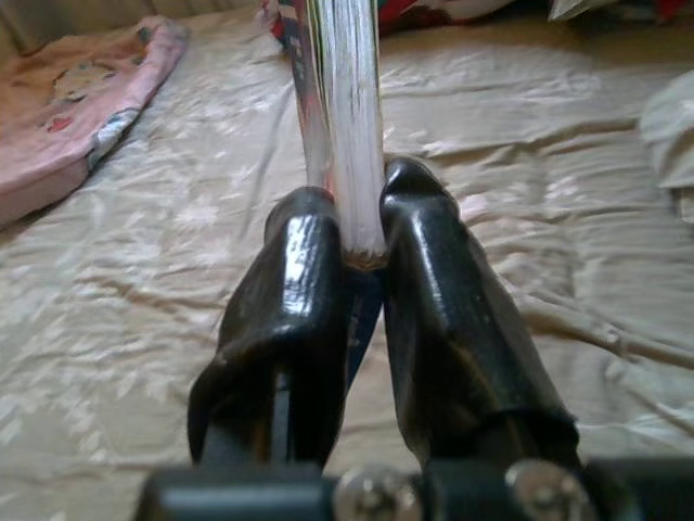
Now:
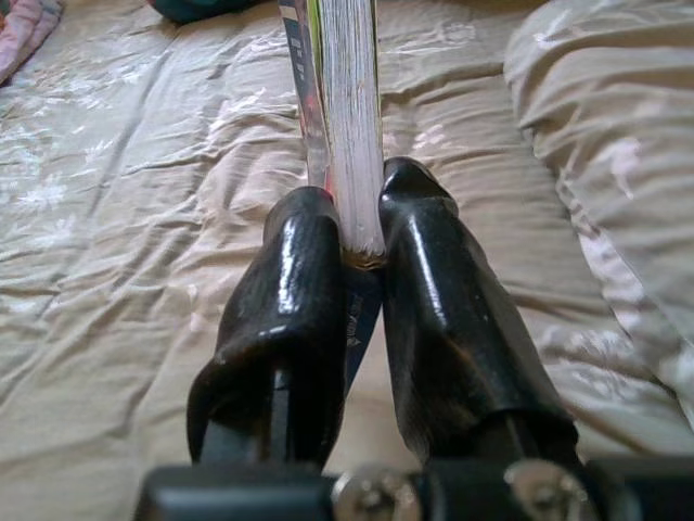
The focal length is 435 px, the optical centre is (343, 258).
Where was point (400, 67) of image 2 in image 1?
[526, 115]
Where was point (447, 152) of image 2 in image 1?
[582, 205]
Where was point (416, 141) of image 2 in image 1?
[549, 191]
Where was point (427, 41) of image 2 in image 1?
[552, 90]
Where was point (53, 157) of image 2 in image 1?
[201, 179]
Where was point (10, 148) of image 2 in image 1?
[161, 167]
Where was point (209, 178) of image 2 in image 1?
hidden
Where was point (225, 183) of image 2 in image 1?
hidden
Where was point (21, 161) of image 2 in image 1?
[172, 180]
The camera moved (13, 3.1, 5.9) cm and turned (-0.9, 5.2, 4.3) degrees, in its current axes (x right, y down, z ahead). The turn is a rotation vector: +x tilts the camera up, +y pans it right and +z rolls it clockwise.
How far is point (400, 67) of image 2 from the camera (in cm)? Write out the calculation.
In image 1: (526, 115)
Lens distortion: small
Without the rotation = (526, 115) rotated by (0.9, -5.2, -4.3) degrees = (471, 101)
Parallax in x = 471 - 400 = 71 px
Pixels from centre = 471 - 343 = 128 px
Depth = (focal length × move right - pixels from centre × move ahead) / parallax = (435 × 13 - 128 × 5.9) / 71 = (5655 - 755.2) / 71 = 4899.8 / 71 = 69.0 cm
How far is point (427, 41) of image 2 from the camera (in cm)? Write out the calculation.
In image 1: (552, 90)
Lens distortion: small
Without the rotation = (552, 90) rotated by (0.9, -5.2, -4.3) degrees = (494, 75)
Parallax in x = 494 - 427 = 67 px
Pixels from centre = 494 - 343 = 151 px
Depth = (focal length × move right - pixels from centre × move ahead) / parallax = (435 × 13 - 151 × 5.9) / 67 = (5655 - 890.9) / 67 = 4764.1 / 67 = 71.1 cm
